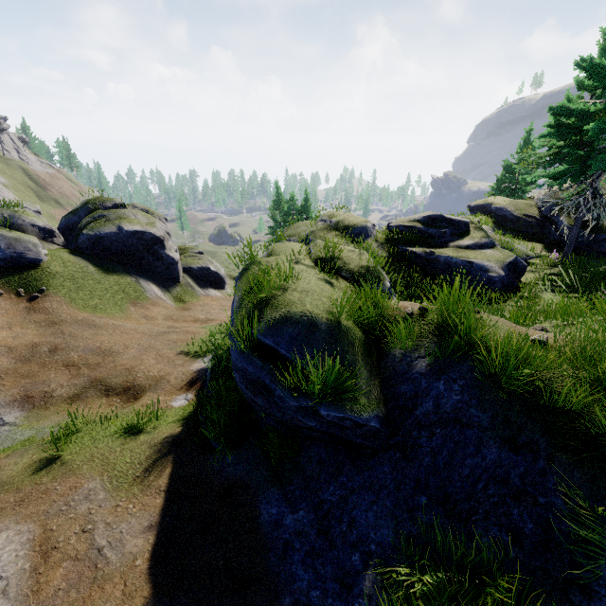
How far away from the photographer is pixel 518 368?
4.48 meters

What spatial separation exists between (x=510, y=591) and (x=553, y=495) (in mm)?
1221

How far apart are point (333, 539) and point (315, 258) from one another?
23.1 feet

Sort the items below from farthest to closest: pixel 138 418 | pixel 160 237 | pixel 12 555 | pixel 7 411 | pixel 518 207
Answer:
pixel 518 207 → pixel 160 237 → pixel 7 411 → pixel 138 418 → pixel 12 555

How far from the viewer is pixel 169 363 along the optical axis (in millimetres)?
10875

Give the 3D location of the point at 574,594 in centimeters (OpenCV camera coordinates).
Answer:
(292, 313, 326)

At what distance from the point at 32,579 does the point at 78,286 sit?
1371 centimetres

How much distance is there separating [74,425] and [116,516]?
10.5 feet

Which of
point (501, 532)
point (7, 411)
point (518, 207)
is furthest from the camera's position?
point (518, 207)

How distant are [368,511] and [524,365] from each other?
10.6ft

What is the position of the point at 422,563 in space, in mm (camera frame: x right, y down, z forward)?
(1637, 3565, 4141)

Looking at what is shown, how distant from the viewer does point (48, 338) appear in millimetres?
11531

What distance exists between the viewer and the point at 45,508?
5.16 meters

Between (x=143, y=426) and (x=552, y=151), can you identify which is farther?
(x=552, y=151)

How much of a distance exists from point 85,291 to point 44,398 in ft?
24.8

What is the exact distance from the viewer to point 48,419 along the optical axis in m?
8.17

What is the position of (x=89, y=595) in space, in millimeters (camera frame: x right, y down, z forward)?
(-2841, 3886, 4031)

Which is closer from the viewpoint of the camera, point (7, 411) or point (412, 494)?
point (412, 494)

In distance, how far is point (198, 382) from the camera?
31.1 ft

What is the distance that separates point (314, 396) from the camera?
16.4 feet

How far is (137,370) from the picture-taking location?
10.2 metres

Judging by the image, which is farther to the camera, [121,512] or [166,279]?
[166,279]

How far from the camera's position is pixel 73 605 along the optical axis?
12.9 feet
